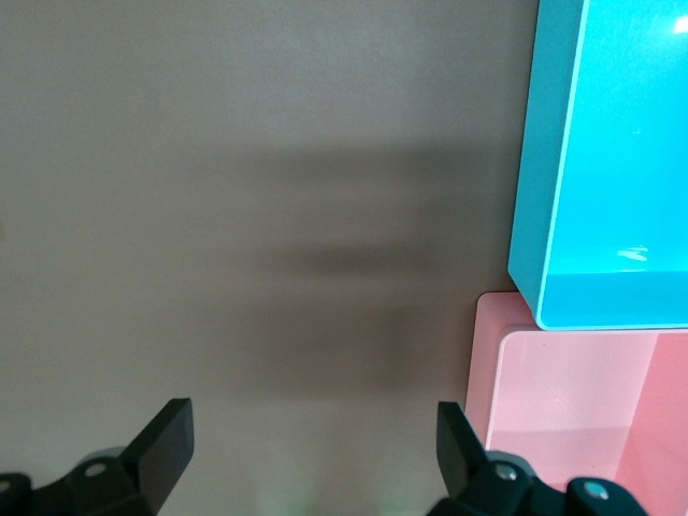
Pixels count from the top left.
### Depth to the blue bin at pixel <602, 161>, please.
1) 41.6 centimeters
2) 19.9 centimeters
1

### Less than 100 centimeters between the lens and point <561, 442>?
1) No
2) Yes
2

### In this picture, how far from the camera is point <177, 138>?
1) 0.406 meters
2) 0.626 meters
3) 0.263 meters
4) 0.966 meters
1

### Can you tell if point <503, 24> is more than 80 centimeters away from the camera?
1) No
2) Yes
1

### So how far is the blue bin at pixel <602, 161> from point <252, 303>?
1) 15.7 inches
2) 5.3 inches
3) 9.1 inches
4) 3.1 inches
1

